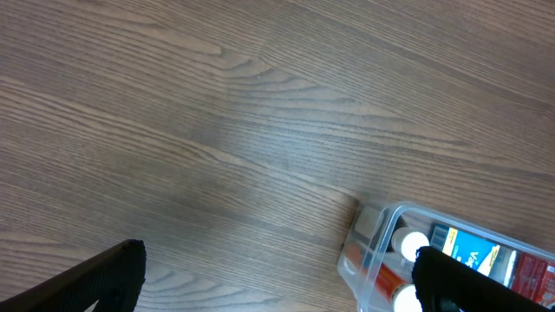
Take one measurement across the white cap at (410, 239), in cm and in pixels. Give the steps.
Actual size ≈ 2.7 cm
Endpoints: (400, 253), (417, 231)
Apparent size = √((417 - 400)² + (253 - 231)²) = 28 px
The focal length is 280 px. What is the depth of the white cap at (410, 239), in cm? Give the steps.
Distance from the camera = focal length × actual size / apparent size = 280 × 2.7 / 28 = 27.0 cm
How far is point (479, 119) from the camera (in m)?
0.412
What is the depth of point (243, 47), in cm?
35.5
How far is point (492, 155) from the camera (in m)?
0.416
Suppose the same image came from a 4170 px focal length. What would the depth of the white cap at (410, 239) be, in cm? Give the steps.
Distance from the camera = focal length × actual size / apparent size = 4170 × 2.7 / 28 = 402.1 cm
